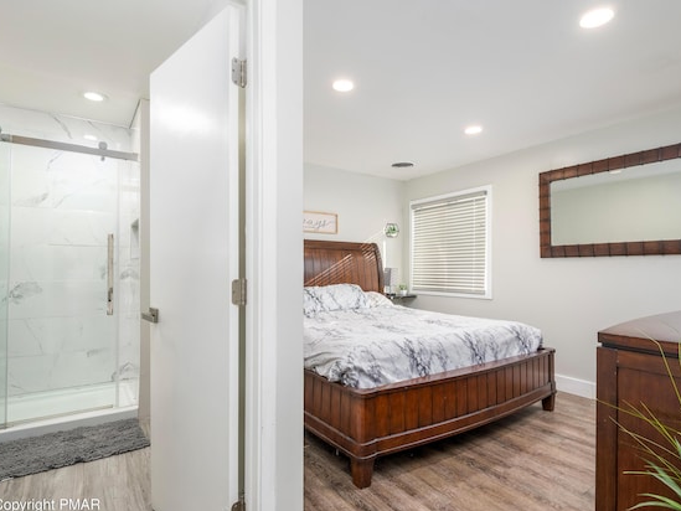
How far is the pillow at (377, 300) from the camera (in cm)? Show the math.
Endpoints: (366, 303), (392, 302)
Real size ≈ 31.1 cm
Size in pixels = √((392 - 366)² + (303 - 302)²) = 26 px
Focal length ≈ 390 px
Depth = focal length · real size / size in pixels = 390 · 31.1 / 26 = 466.5 cm
